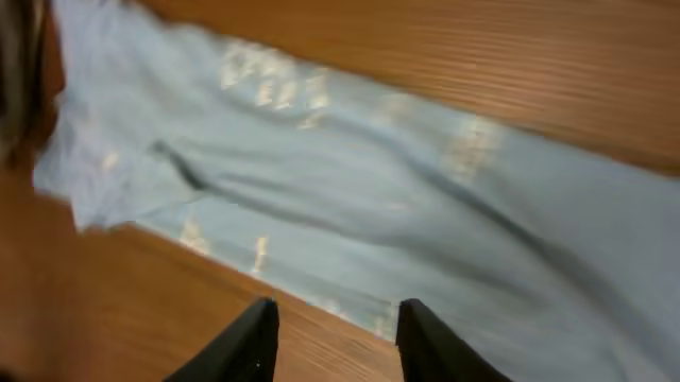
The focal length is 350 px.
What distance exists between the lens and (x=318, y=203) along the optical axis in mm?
288

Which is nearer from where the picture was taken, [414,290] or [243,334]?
[243,334]

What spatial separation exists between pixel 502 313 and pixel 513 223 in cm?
6.5

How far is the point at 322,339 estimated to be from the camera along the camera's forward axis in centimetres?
29.8

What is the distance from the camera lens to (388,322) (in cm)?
27.3

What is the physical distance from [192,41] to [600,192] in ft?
1.146

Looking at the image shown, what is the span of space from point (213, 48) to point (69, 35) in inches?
8.51

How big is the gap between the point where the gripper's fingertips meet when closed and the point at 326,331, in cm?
21.9

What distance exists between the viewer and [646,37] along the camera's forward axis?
7.68 inches

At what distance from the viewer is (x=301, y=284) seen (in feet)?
0.988

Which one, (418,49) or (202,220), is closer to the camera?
(418,49)

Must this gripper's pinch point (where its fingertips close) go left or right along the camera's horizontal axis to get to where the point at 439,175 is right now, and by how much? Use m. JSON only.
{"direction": "right", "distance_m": 0.073}

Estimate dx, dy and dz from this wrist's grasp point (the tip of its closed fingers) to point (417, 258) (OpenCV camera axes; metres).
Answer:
(0.060, 0.017, 0.165)

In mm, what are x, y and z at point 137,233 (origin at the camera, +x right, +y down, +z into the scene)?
(-220, 49, 379)

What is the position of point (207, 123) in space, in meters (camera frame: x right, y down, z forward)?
(-0.122, -0.063, 0.326)

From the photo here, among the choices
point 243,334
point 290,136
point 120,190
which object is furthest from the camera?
point 120,190

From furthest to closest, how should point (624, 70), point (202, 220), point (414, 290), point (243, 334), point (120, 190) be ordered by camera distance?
point (120, 190), point (202, 220), point (414, 290), point (624, 70), point (243, 334)

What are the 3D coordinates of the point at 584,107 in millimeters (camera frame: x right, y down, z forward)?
(152, -50, 209)

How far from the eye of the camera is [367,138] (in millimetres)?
265

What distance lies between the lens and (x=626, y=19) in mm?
198

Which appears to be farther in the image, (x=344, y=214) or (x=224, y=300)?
(x=224, y=300)

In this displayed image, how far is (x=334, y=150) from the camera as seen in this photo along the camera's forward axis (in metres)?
0.278

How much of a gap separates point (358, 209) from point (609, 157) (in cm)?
16.6

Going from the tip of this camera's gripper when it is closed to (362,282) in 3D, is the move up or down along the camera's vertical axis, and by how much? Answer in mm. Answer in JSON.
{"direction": "down", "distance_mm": 40}

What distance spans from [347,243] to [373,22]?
0.562 ft

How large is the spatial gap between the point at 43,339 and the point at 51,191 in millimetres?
214

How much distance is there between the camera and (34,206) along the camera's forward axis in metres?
0.455
